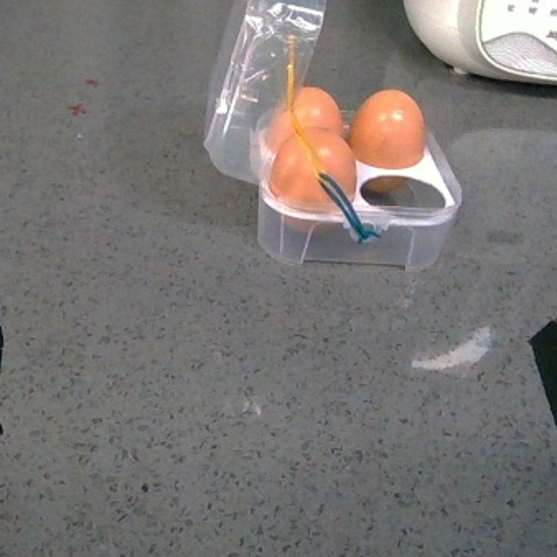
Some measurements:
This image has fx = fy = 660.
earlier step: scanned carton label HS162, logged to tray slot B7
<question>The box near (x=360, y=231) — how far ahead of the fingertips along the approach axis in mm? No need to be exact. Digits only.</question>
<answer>177</answer>
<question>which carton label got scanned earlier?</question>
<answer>HS162</answer>
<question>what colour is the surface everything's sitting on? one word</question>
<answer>Grey</answer>
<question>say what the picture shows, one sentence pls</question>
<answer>An open clear plastic egg holder with three brown eggs and one empty slot sits on a speckled grey surface.</answer>
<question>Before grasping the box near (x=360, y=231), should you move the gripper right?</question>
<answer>Yes.</answer>
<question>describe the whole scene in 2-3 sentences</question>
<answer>A clear plastic egg carton with its lid open holds three brown eggs, with one slot empty and a yellow and teal cord-like strip across the front. It's on a speckled grey surface with a whitish mark and a couple of small red marks. Part of a cream-coloured device is visible at the top right, and dark gripper parts show at the left and right edges.</answer>
